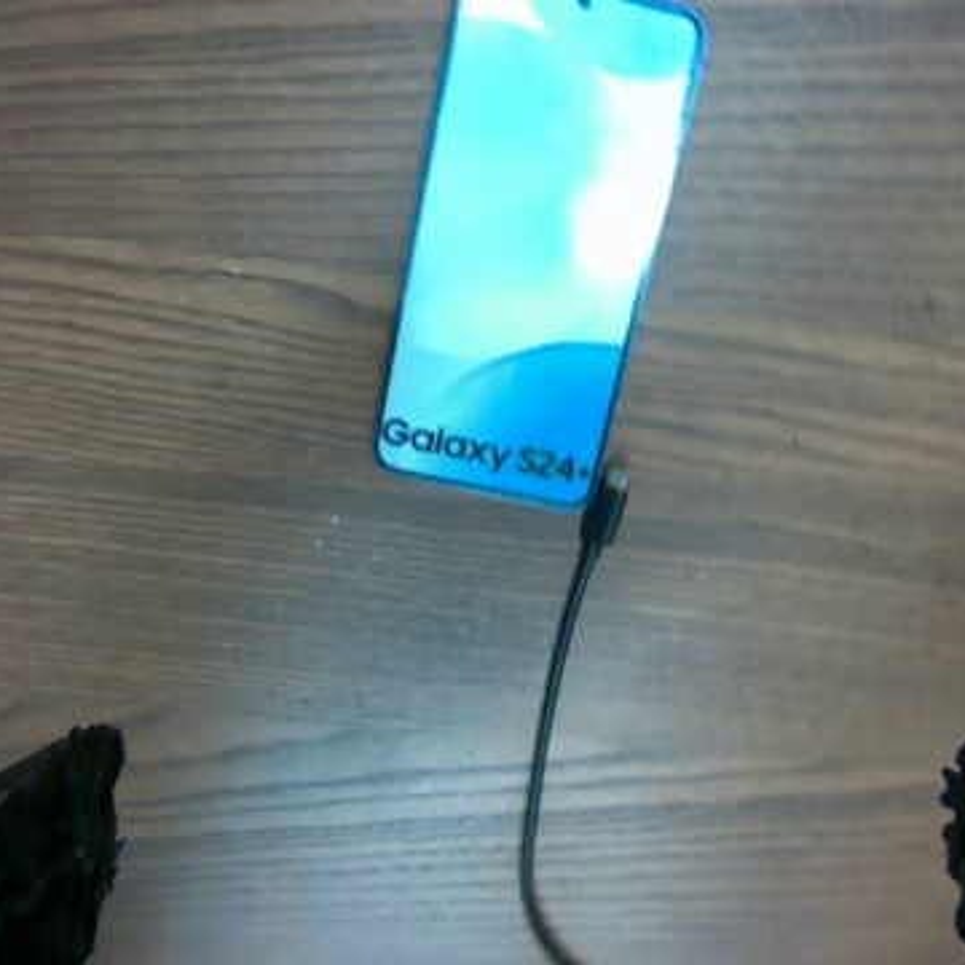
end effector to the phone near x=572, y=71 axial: 215 mm
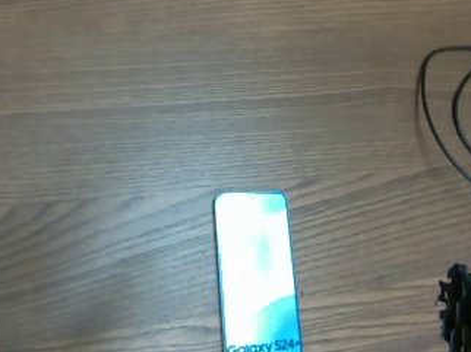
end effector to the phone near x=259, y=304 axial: 259 mm
